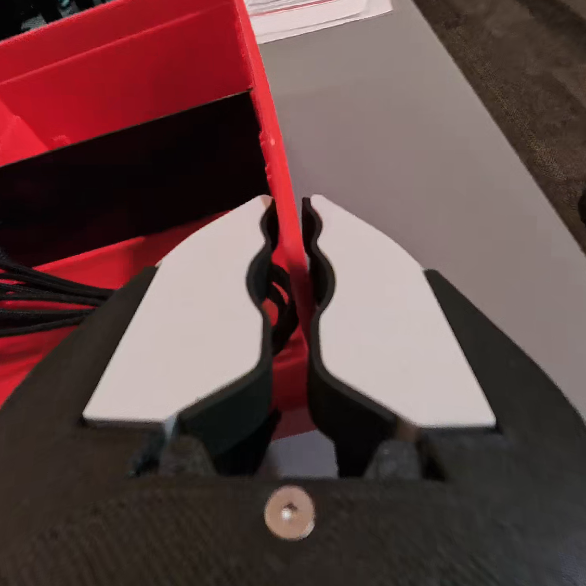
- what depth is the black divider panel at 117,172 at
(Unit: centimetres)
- About 22.2 centimetres.
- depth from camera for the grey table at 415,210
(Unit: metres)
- About 0.230 metres.
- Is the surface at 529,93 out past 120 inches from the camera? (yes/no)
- No.
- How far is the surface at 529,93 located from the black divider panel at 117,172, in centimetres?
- About 150.6 centimetres.
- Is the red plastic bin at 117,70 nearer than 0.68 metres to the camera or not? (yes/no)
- Yes.
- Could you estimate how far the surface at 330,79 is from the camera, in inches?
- About 12.9 inches.
